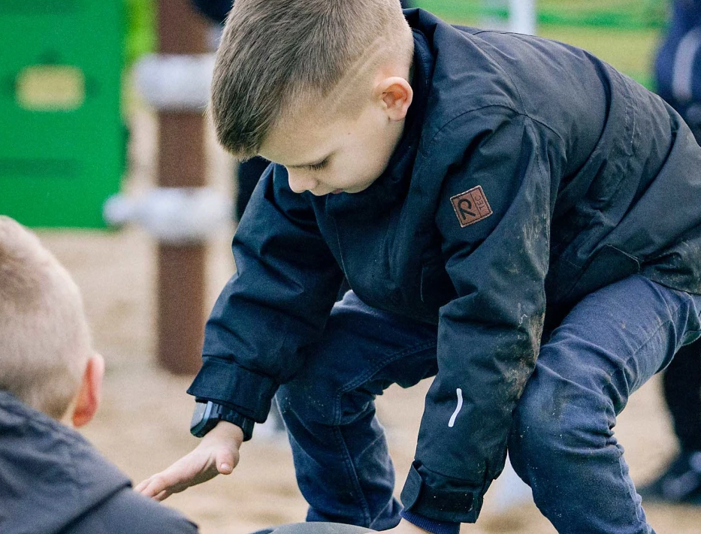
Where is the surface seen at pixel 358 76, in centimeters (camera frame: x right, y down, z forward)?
(1, -22, 411)

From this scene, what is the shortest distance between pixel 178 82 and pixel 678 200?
685 centimetres

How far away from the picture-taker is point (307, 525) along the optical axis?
4.68 metres

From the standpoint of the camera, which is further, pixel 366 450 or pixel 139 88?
pixel 139 88

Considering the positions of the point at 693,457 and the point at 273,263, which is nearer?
the point at 273,263

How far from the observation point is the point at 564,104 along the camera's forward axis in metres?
4.35

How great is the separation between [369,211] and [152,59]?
699 centimetres

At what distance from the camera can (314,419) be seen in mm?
4885

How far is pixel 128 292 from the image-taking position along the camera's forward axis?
14347 mm

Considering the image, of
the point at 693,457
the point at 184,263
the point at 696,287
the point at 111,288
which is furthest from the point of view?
the point at 111,288

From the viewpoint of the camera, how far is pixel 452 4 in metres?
14.9

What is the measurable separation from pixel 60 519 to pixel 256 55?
95cm

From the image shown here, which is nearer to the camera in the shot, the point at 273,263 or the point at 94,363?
the point at 94,363

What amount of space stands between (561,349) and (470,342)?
234 mm

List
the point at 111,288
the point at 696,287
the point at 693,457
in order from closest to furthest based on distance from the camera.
the point at 696,287
the point at 693,457
the point at 111,288

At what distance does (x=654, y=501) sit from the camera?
9809 mm

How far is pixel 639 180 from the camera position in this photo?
4.55 m

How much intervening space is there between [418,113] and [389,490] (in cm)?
97

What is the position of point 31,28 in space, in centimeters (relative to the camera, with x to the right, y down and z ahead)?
(-102, -76, 1135)

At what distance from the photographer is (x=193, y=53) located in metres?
11.4

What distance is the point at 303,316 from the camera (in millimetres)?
4734

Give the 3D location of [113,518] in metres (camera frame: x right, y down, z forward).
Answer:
(-0.22, 0.23, 3.30)

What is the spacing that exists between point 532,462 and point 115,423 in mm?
6707
